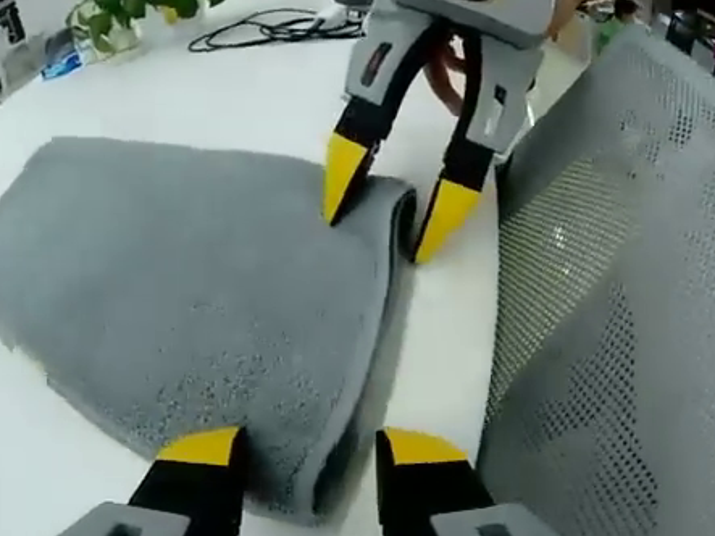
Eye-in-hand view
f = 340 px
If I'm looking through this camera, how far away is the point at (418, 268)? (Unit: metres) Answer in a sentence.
The point at (418, 268) sits 0.183 metres from the camera.

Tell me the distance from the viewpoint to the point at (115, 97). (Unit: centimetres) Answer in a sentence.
The estimated depth of the point at (115, 97) from the camera is 33.6 centimetres.

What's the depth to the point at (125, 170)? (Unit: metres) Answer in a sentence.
The distance between the lens and the point at (125, 170) is 0.209 metres.

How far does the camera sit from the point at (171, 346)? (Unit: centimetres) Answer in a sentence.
Relative to the camera, the point at (171, 346) sits at a depth of 13.7 centimetres.

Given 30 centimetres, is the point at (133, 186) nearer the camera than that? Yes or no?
Yes.

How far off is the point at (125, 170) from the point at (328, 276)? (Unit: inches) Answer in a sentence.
Between the point at (328, 276) and the point at (125, 170), the distance is 7.2 inches.

